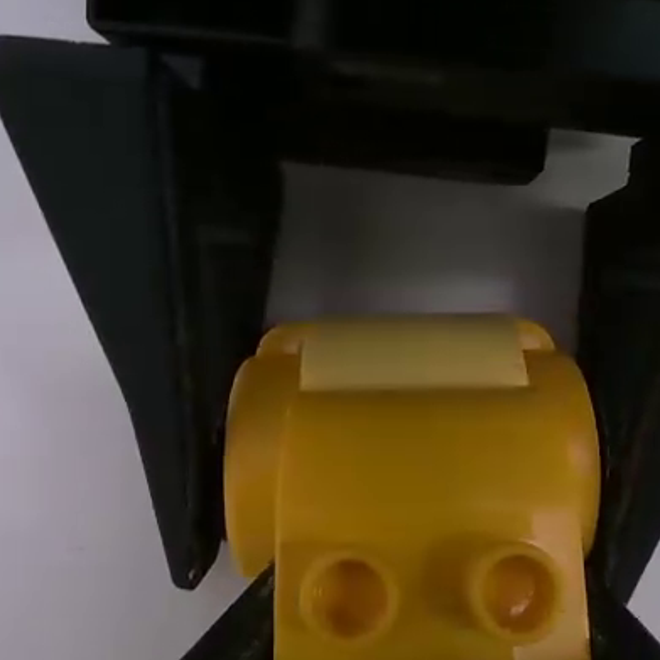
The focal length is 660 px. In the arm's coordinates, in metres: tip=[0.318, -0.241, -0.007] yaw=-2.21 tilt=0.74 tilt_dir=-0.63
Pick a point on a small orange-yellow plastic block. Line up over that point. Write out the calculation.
Small orange-yellow plastic block: at (412, 458)
Where the gripper would land: (412, 593)
Error right in the picture ≈ -0.001 m
Error up in the picture ≈ 0.016 m
Picture right, in the arm's axes = (cos(yaw), sin(yaw)) = (cos(-2.21), sin(-2.21)) = (-0.597, -0.803)
Picture up, in the arm's axes = (-sin(yaw), cos(yaw)) = (0.803, -0.597)
Move = error right × picture right + error up × picture up = -0.001 × (-0.597, -0.803) + 0.016 × (0.803, -0.597) = (0.013, -0.009) m
Goal = tip + move = (0.318, -0.241) + (0.013, -0.009) = (0.331, -0.250) m
Distance to move = √(0.013² + (-0.009)²) = 0.016 m
Already lined up (within 0.02 m)? 0.016 < 0.02, so yes
